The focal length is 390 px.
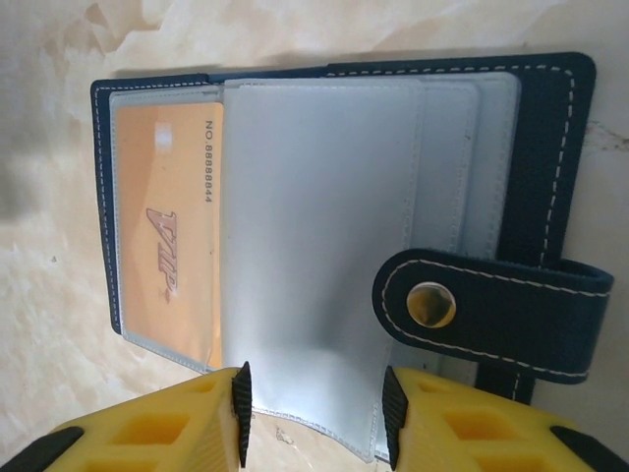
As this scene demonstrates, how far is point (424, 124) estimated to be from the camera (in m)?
0.084

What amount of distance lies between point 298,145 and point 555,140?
0.189 ft

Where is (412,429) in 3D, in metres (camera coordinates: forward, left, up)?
(0.072, -0.018, -0.035)

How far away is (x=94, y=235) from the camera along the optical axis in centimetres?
17.7

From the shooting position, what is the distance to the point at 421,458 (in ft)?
0.219

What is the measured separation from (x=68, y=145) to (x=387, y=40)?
15.6 centimetres

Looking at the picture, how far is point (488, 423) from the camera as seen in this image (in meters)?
0.070

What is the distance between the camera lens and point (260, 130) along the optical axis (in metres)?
0.105

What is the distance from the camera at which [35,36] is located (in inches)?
7.02

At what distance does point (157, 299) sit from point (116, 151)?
57 millimetres

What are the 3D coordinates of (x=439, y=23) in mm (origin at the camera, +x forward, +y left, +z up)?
(88, -29, 50)

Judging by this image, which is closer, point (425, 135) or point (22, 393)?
point (425, 135)

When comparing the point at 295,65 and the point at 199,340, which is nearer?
the point at 295,65

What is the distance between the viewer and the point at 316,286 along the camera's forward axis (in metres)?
0.103

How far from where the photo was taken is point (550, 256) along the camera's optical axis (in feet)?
0.264

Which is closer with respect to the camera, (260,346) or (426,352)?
(426,352)

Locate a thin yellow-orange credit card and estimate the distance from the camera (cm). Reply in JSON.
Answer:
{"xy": [167, 256], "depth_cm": 13.6}

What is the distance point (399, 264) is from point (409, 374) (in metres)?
0.025
